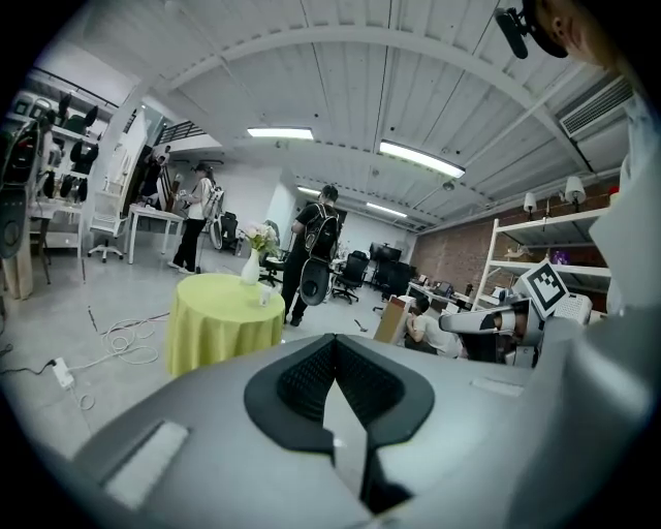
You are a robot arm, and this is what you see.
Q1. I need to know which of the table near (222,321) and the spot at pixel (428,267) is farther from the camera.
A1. That's the spot at pixel (428,267).

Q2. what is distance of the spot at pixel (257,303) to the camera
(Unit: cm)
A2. About 64.3 centimeters.

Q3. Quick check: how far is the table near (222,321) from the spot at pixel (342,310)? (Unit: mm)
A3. Estimated: 2395 millimeters.

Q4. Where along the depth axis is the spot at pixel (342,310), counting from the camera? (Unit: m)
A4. About 2.673 meters from the camera.

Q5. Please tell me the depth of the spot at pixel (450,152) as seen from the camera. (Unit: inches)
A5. Approximately 65.6 inches.

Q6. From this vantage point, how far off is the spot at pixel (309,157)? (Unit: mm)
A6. Somewhere near 3231 millimeters.

